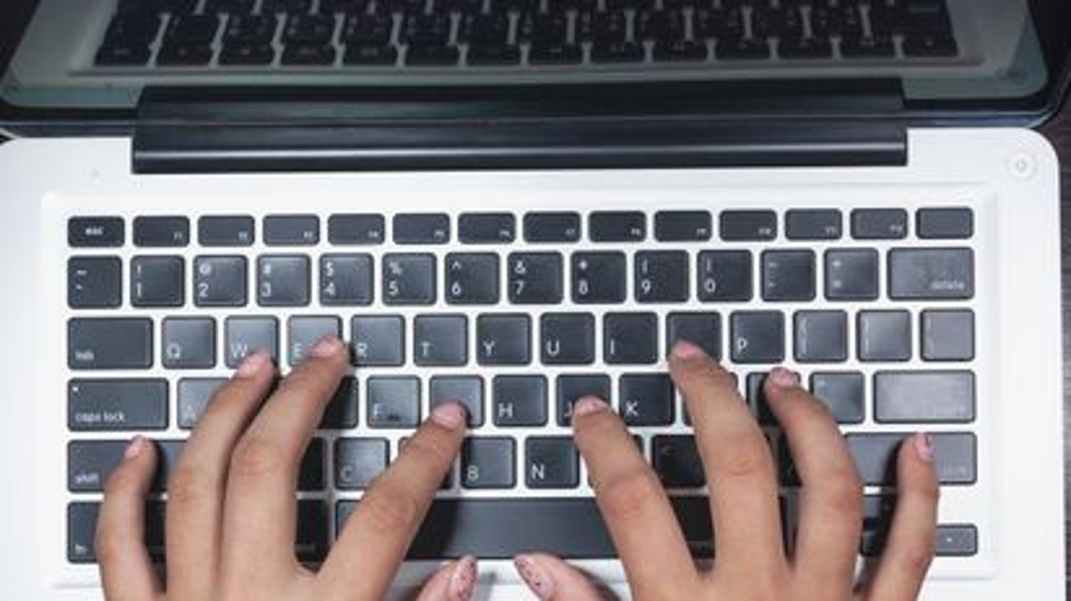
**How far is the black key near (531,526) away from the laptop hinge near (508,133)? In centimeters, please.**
They're about 12.0cm apart.

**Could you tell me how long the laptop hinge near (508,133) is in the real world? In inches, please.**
I'd put the laptop hinge near (508,133) at 9.2in.

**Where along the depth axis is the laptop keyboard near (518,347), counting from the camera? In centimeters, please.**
Close to 61.7cm.

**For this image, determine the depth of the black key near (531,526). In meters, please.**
0.614m.

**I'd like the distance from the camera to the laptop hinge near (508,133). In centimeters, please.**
Roughly 62.3cm from the viewpoint.

